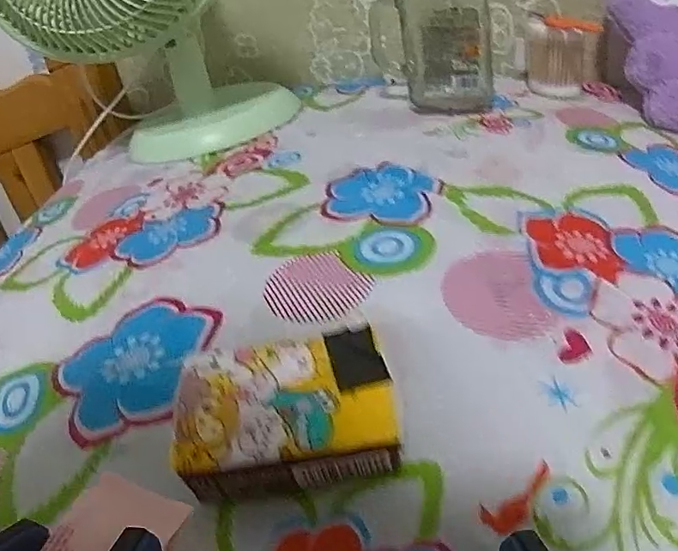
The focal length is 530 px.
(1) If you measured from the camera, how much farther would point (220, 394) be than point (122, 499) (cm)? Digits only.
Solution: 3.2
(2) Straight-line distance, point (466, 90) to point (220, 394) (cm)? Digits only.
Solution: 35.0
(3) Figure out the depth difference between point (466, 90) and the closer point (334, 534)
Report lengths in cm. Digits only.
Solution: 27.2
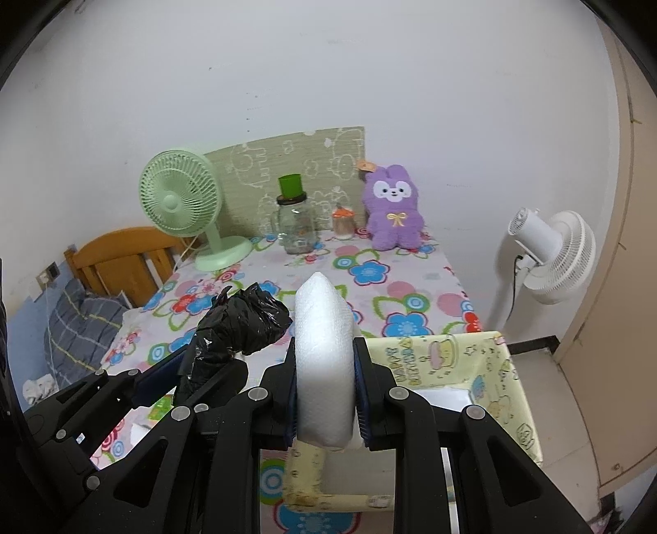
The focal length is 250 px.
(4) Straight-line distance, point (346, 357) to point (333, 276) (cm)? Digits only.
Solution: 42.7
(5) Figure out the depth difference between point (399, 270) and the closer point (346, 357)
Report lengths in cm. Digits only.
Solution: 41.8
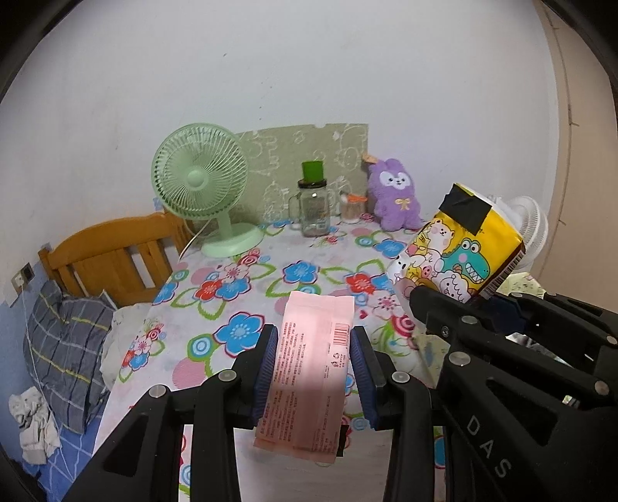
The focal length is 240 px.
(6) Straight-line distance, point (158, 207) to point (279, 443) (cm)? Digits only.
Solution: 77.1
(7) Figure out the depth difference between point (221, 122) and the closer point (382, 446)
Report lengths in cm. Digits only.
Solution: 34.4
